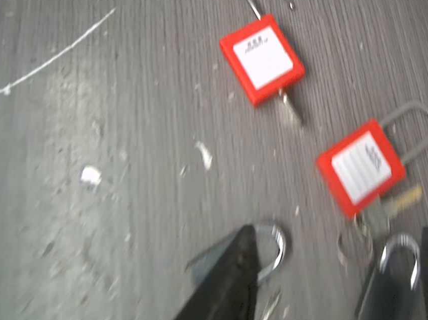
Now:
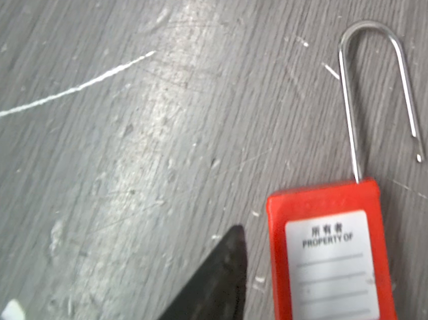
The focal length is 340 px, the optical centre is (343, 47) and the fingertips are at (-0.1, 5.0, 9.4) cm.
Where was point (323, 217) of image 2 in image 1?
[250, 37]
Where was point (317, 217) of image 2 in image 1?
[247, 38]
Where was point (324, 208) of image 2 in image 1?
[249, 33]
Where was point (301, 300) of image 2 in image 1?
[253, 73]
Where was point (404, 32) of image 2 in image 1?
out of view
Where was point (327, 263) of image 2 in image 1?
[260, 55]
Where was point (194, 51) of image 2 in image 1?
[141, 0]
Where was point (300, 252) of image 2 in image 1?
[245, 56]
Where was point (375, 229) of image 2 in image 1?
[278, 32]
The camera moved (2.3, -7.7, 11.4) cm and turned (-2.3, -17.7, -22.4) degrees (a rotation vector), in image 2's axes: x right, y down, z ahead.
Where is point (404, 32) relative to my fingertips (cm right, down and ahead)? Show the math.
In image 1: out of view, so can't triangulate
Depth by eye ~ 15.0 cm
Right of the camera = (x - centre x) * depth / focal length = (404 - 343) * 15.0 / 340 = 2.7 cm
Down from the camera = (y - centre y) * depth / focal length = (32 - 47) * 15.0 / 340 = -0.7 cm
Offset = (right, down, depth) - fingertips = (2.7, -0.7, 15.0) - (-0.1, 5.0, 9.4) = (2.8, -5.7, 5.6) cm
Is that point where the fingertips would close? no
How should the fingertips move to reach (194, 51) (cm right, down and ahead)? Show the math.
In image 1: (141, 0)
Lens distortion: small
Corrected for the turn = (141, 0) rotated by (2.3, 17.7, 22.4) degrees = (292, -55)
Parallax in y = -55 - 51 = -106 px
Pixels from centre = -55 - 47 = -102 px
Depth = (focal length * move down - pixels from centre * move ahead) / parallax = (340 * (-7.7) - (-102) * 11.4) / (-106) = (-2618 - (-1162.8)) / (-106) = -1455.2 / (-106) = 13.7 cm
Right of the camera = (x - centre x) * depth / focal length = (194 - 343) * 13.7 / 340 = -6.0 cm
Down from the camera = (y - centre y) * depth / focal length = (51 - 47) * 13.7 / 340 = 0.2 cm
Offset = (right, down, depth) - fingertips = (-6.0, 0.2, 13.7) - (-0.1, 5.0, 9.4) = (-5.9, -4.8, 4.3) cm
Is that point where the fingertips would close? no
